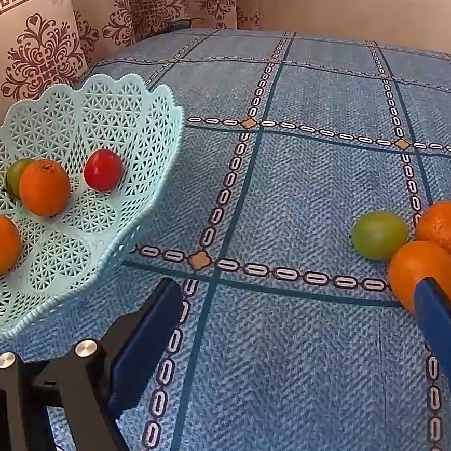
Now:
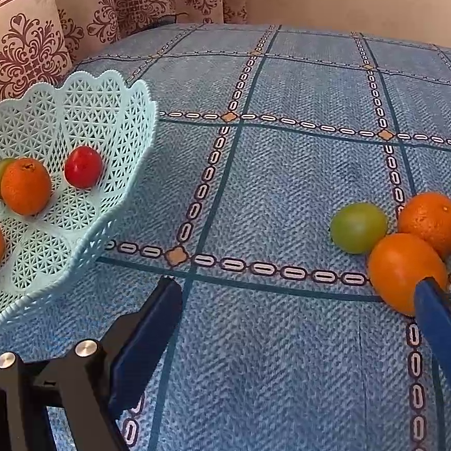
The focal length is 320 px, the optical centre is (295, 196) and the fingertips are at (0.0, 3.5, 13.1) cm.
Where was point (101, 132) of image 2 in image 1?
[121, 135]
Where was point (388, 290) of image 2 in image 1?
[407, 296]
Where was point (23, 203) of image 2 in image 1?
[41, 204]
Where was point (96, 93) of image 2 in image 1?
[116, 96]
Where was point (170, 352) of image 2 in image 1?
[194, 354]
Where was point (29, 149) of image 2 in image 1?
[46, 150]
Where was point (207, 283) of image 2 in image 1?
[231, 287]
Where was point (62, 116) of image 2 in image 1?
[81, 118]
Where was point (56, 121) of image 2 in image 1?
[74, 123]
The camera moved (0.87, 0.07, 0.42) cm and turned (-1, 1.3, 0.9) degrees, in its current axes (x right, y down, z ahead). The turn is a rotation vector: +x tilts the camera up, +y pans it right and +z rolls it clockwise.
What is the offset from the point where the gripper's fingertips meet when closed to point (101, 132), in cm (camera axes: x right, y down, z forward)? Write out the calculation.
Same point in image 1: (121, 135)
Lens distortion: too large to triangulate
Estimated depth: about 20.5 cm
Right of the camera: about -14.5 cm
Down from the camera: about -4.8 cm
Offset = (right, down, depth) - fingertips = (-14.5, -4.8, 20.5) - (0.0, 3.5, 13.1) = (-14.5, -8.3, 7.4) cm
Would closing now pinch that exact spot? no
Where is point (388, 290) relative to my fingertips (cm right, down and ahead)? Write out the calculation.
Same point in image 1: (407, 296)
Lens distortion: too large to triangulate
Estimated depth: about 14.0 cm
Right of the camera: about 4.3 cm
Down from the camera: about 4.4 cm
Offset = (right, down, depth) - fingertips = (4.3, 4.4, 14.0) - (0.0, 3.5, 13.1) = (4.3, 0.9, 0.9) cm
Would closing now pinch that exact spot? maybe
